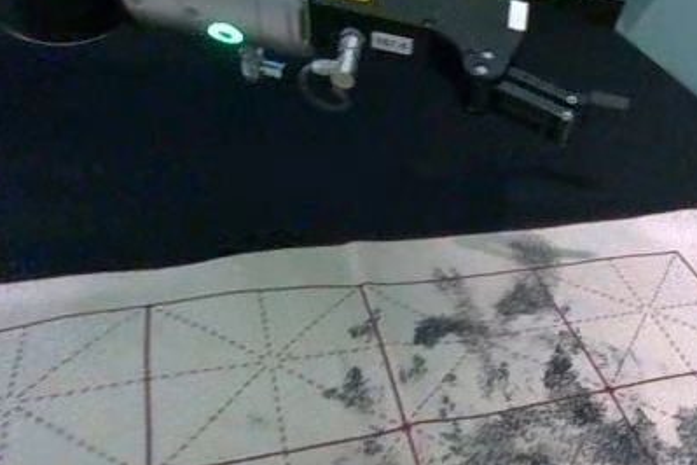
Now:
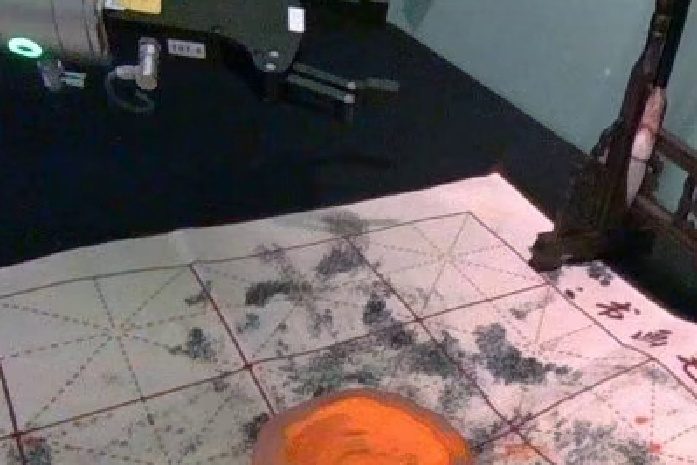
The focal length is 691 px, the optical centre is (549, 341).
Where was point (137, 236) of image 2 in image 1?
[311, 245]
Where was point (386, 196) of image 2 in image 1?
[583, 223]
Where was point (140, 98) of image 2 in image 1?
[335, 95]
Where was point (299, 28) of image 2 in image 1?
[520, 26]
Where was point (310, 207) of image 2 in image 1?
[496, 228]
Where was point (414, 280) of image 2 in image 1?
[608, 335]
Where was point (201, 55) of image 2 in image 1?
[407, 51]
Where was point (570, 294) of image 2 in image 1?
out of view
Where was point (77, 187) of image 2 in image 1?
[263, 182]
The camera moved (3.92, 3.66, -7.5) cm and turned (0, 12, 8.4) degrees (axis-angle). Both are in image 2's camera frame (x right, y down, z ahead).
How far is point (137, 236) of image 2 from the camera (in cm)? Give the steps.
In image 1: (311, 245)
Lens distortion: small
With the camera's turn undone = (311, 245) rotated by (0, -12, -8.4) degrees = (121, 286)
Shift in y = 286 - 236 = 50 px
Pixels from centre = 286 - 341 = -55 px
Depth = (focal length * move down - pixels from centre * move ahead) / shift = (691 * 3.66 - (-55) * (-7.5)) / 50 = (2529.06 - 412.5) / 50 = 2116.56 / 50 = 42.3 cm
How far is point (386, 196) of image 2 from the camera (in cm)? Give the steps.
In image 1: (583, 223)
Lens distortion: small
With the camera's turn undone = (583, 223) rotated by (0, -12, -8.4) degrees = (420, 228)
Shift in x = 420 - 386 = 34 px
Pixels from centre = 420 - 549 = -129 px
Depth = (focal length * move right - pixels from centre * move ahead) / shift = (691 * 3.92 - (-129) * (-7.5)) / 34 = (2708.72 - 967.5) / 34 = 1741.22 / 34 = 51.2 cm
